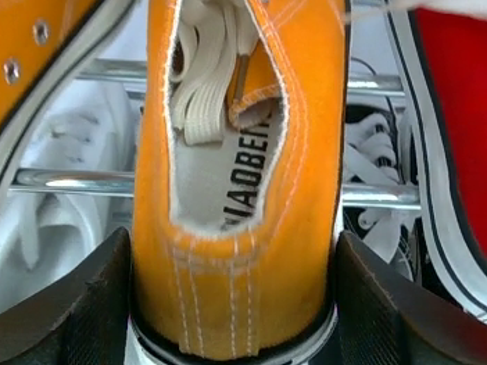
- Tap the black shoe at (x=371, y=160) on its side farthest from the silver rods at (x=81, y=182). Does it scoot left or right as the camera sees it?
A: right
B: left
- B
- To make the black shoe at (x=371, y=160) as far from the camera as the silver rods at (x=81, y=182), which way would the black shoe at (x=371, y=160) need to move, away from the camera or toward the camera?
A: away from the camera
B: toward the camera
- B
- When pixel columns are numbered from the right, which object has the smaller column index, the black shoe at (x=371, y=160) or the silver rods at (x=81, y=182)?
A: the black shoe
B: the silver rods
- A
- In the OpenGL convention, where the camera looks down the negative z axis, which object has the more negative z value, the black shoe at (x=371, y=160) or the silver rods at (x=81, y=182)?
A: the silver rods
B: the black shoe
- B
